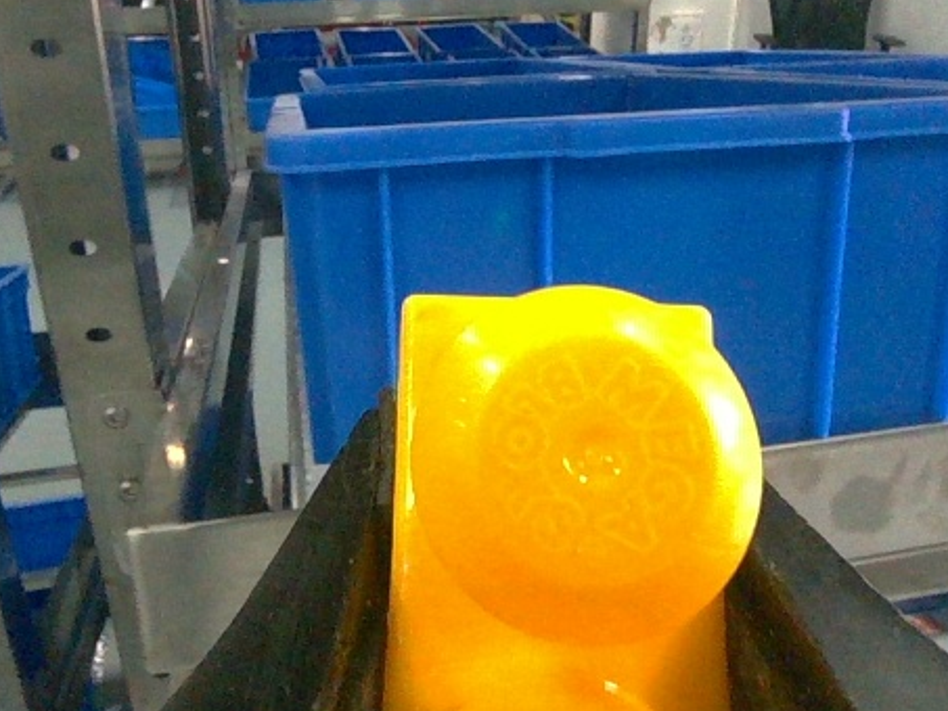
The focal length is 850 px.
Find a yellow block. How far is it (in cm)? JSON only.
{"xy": [580, 473], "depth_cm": 6.5}
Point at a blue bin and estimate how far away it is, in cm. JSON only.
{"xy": [766, 201], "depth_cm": 36.7}
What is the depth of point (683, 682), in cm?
7.0
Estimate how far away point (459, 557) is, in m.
0.068
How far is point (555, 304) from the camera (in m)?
0.073
